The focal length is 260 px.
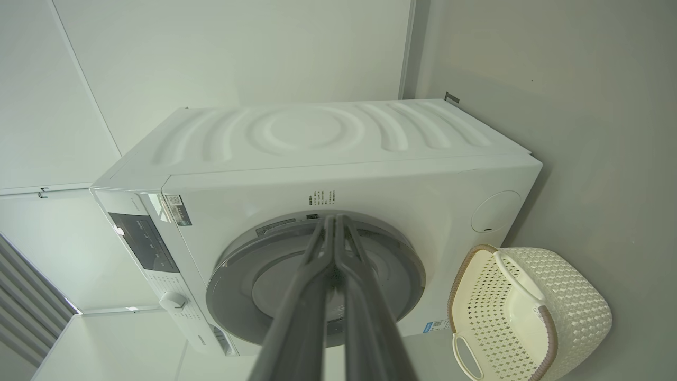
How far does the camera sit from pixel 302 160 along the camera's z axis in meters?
0.459

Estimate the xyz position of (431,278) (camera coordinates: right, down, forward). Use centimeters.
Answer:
(23.6, 22.1, 65.4)

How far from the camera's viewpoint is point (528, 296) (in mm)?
383

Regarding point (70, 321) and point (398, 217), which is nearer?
point (398, 217)

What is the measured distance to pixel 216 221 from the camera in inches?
17.62

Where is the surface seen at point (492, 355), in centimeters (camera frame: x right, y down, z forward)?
(33.9, 36.1, 56.1)

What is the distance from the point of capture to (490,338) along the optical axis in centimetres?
58.9

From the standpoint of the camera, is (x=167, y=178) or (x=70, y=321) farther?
(x=70, y=321)

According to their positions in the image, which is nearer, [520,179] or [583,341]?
[583,341]

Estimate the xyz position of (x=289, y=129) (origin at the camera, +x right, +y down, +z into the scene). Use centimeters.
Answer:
(-9.9, -12.4, 53.9)

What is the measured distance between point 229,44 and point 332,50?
34.4 centimetres

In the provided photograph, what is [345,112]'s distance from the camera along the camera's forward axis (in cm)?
61.3

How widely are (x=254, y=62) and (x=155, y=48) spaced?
0.308 meters

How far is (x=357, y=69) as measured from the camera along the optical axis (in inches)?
37.46

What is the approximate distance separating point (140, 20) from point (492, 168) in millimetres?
1043

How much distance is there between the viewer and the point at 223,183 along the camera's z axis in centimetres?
41.4

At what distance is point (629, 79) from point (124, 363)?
183.2 cm

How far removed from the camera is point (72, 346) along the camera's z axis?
1.175 m

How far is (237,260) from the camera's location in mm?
443

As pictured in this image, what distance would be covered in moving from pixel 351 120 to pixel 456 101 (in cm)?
43.0

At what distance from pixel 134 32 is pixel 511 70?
1070 millimetres

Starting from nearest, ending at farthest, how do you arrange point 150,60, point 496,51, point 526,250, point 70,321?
point 526,250, point 496,51, point 150,60, point 70,321

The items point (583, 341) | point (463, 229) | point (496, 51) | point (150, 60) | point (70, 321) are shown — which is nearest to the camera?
point (583, 341)
